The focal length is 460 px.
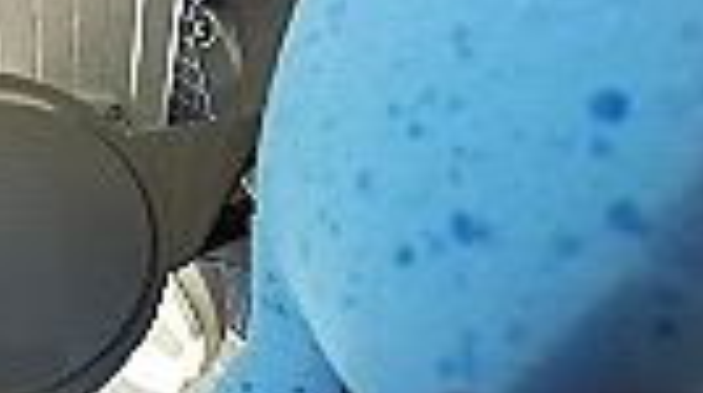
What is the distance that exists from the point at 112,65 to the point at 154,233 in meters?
0.97

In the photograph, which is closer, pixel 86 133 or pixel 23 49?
pixel 86 133

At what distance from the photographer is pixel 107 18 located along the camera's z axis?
36.94 inches

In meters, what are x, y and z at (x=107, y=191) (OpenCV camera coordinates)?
(-0.104, -0.002, 0.187)

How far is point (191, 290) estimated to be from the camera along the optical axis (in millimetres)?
729

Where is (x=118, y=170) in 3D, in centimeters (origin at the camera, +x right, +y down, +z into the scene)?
(-10.1, -1.1, 19.0)

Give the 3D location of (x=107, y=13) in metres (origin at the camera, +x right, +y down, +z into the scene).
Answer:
(-0.523, -0.394, 0.932)

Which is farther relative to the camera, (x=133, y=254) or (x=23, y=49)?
(x=23, y=49)

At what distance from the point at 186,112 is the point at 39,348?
975 mm

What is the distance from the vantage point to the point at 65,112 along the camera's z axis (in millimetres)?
178

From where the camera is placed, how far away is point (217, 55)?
695mm

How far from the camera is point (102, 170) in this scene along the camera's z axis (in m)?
0.19

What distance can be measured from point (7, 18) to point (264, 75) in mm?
571

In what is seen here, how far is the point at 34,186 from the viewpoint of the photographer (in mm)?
166

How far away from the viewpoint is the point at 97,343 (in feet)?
0.60

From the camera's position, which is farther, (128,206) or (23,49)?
(23,49)

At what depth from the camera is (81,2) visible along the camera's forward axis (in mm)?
883

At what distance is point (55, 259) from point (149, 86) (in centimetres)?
103.8

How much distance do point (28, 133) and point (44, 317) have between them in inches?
2.85

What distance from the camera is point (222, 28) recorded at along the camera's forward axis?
67.1 centimetres

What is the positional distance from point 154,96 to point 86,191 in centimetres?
104.1
